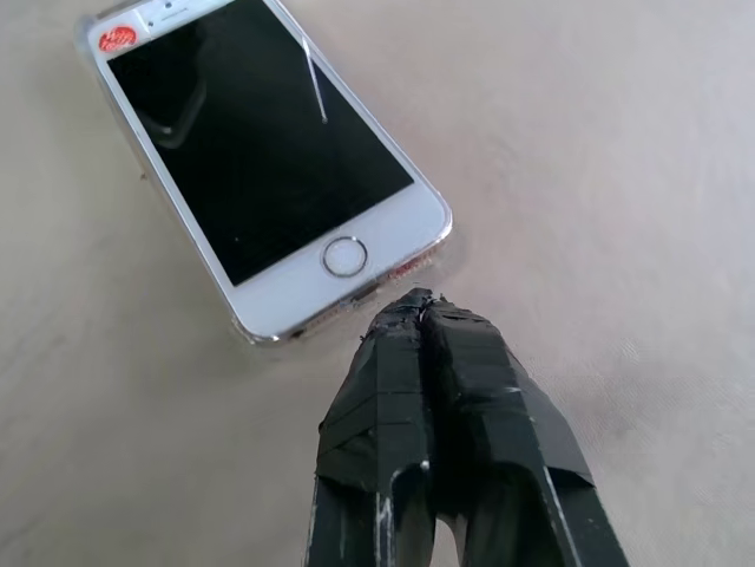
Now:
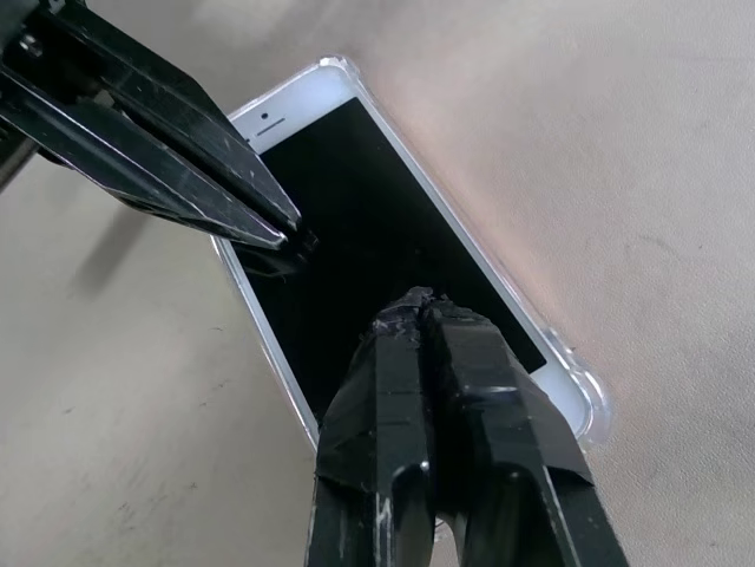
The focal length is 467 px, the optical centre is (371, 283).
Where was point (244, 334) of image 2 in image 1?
[154, 215]
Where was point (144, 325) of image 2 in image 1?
[46, 205]
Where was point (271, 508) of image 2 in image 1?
[168, 356]
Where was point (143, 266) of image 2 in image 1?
[51, 154]
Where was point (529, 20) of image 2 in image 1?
[408, 17]
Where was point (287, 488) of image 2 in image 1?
[185, 338]
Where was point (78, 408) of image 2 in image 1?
out of view
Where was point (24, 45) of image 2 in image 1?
out of view
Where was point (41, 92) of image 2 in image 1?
out of view
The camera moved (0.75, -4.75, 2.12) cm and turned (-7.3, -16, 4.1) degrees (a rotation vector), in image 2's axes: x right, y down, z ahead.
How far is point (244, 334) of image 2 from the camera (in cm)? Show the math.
Same point in image 1: (154, 215)
Lens distortion: small
With the camera's turn undone = (154, 215) rotated by (7.3, 16, -4.1) degrees = (289, 171)
Parallax in y = 171 - 334 = -163 px
Pixels from centre = 171 - 283 = -112 px
Depth = (focal length * move down - pixels from centre * move ahead) / parallax = (467 * (-4.75) - (-112) * 2.12) / (-163) = (-2218.25 - (-237.44)) / (-163) = -1980.81 / (-163) = 12.2 cm
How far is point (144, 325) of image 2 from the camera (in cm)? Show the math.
Same point in image 1: (46, 205)
Lens distortion: small
With the camera's turn undone = (46, 205) rotated by (7.3, 16, -4.1) degrees = (201, 174)
Parallax in y = 174 - 325 = -151 px
Pixels from centre = 174 - 283 = -109 px
Depth = (focal length * move down - pixels from centre * move ahead) / parallax = (467 * (-4.75) - (-109) * 2.12) / (-151) = (-2218.25 - (-231.08)) / (-151) = -1987.17 / (-151) = 13.2 cm
